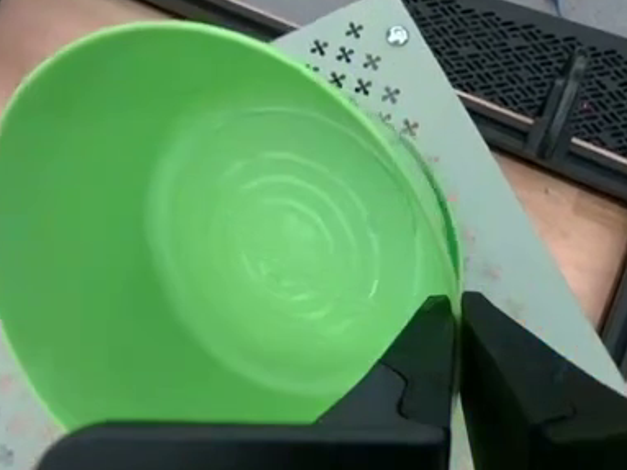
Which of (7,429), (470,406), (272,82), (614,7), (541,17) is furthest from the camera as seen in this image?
(614,7)

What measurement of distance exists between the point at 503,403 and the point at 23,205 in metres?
0.12

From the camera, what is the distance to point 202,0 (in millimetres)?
377

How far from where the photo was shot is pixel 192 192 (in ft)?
0.51

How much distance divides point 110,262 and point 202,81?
0.06 m

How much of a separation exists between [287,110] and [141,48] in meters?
0.04

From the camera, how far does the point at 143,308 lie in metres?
0.16

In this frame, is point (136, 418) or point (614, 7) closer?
point (136, 418)

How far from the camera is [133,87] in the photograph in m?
0.13

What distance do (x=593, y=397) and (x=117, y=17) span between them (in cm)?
42.2

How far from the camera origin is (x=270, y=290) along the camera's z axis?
15.8 cm

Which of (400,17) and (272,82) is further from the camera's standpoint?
(400,17)

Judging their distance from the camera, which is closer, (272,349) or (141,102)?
(141,102)

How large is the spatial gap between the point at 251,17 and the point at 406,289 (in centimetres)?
28.7

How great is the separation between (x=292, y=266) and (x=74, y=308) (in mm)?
58

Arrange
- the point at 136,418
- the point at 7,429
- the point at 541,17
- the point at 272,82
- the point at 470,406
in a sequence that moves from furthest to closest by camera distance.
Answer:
1. the point at 541,17
2. the point at 7,429
3. the point at 136,418
4. the point at 272,82
5. the point at 470,406

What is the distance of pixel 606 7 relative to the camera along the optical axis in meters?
1.19

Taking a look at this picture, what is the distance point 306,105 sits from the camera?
0.13 metres

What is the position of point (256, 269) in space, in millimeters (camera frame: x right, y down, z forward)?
(-16, 10, 158)

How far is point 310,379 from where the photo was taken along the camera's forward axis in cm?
15.6

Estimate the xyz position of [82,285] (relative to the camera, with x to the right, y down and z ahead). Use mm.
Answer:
(-61, 14, 154)

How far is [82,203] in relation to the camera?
0.496 ft

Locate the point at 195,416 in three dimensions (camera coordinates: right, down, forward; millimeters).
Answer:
(-32, 50, 154)
